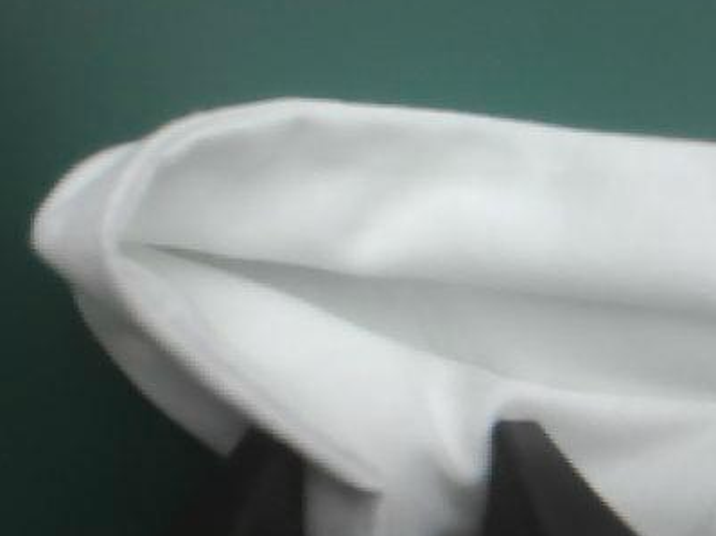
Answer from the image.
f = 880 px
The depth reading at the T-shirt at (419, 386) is 4.4 inches.
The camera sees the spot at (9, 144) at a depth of 5.0 inches.
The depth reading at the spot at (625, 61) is 5.2 inches.
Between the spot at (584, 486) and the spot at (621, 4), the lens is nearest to the spot at (584, 486).
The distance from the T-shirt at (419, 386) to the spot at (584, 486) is 1.0 inches.
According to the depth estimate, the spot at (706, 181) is 4.7 inches from the camera.
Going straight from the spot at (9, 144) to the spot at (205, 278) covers 1.5 inches.
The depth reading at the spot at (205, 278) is 4.4 inches.
